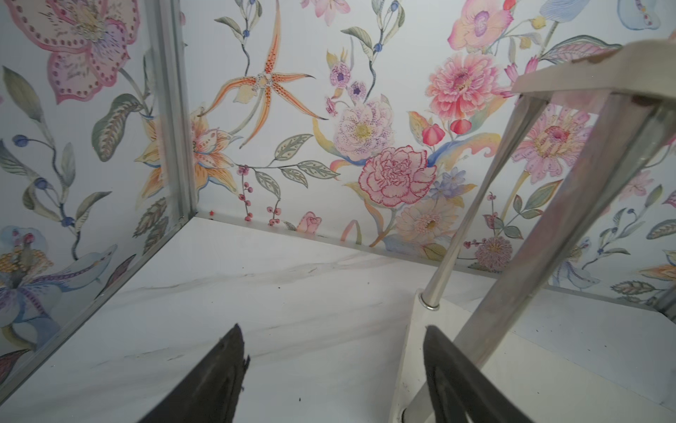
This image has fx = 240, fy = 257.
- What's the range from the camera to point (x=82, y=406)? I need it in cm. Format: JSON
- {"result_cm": 23.3}
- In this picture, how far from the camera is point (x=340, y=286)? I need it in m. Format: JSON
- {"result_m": 0.430}
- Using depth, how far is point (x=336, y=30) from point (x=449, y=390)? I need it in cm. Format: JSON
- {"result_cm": 46.0}
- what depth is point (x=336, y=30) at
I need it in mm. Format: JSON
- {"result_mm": 397}
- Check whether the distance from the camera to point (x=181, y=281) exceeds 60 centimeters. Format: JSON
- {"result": false}
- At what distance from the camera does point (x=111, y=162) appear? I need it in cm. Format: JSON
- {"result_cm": 35.4}
